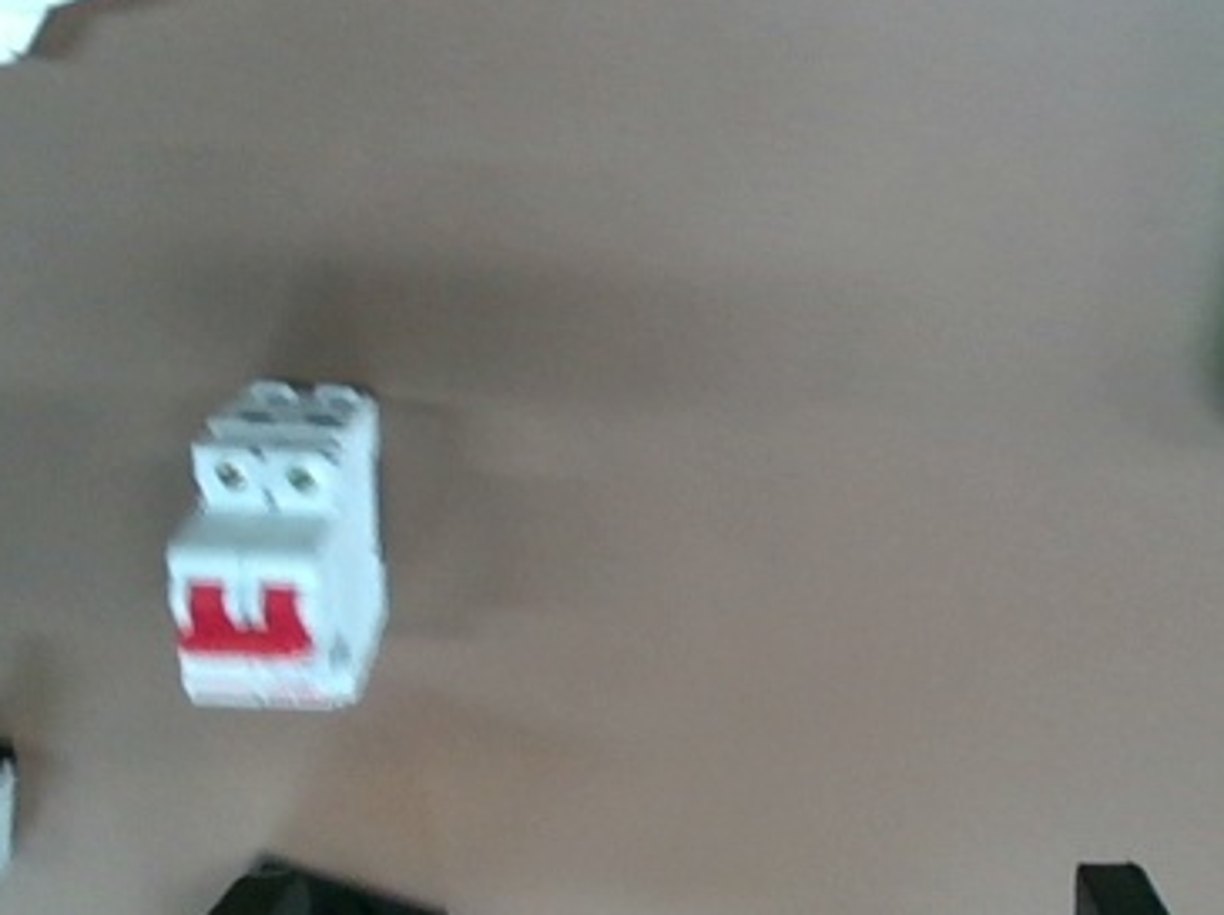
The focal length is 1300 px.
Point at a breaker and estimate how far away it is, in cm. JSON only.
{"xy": [276, 564], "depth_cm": 31.6}
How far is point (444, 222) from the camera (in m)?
0.345
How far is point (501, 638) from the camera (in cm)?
40.3
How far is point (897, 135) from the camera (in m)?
0.341
